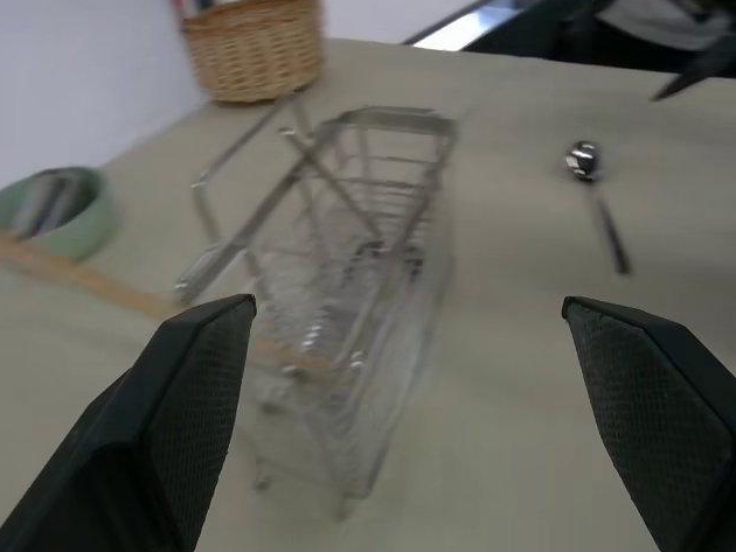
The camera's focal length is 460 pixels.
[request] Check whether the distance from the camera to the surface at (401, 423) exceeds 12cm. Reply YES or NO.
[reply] YES
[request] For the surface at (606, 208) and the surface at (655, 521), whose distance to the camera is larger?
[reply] surface at (606, 208)
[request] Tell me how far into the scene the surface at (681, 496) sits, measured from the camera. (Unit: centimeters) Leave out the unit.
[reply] 6.5
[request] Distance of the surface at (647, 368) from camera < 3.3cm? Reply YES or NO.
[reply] NO
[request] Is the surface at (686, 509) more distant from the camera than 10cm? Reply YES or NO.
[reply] NO
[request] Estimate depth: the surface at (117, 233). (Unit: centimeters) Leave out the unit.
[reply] 47.2
